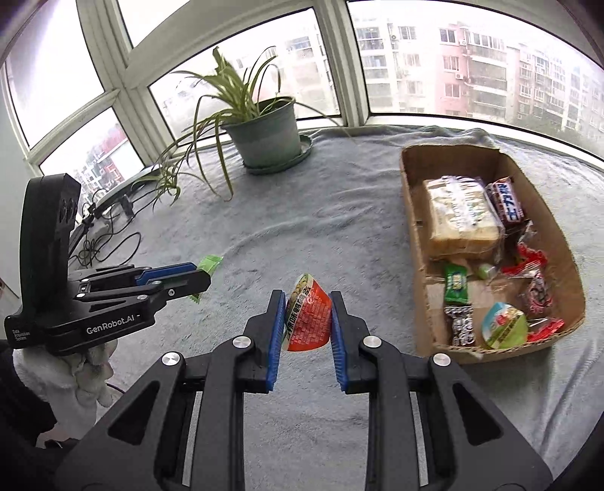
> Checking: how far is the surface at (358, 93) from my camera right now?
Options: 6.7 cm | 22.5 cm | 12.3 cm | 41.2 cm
41.2 cm
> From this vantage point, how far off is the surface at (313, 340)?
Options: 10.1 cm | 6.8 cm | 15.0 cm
10.1 cm
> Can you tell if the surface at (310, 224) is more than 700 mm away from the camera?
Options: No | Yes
No
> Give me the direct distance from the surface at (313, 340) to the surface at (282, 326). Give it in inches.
0.7 in
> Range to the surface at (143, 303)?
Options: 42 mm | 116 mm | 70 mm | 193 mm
116 mm
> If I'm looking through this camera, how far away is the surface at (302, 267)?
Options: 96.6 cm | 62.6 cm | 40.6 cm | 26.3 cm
26.3 cm
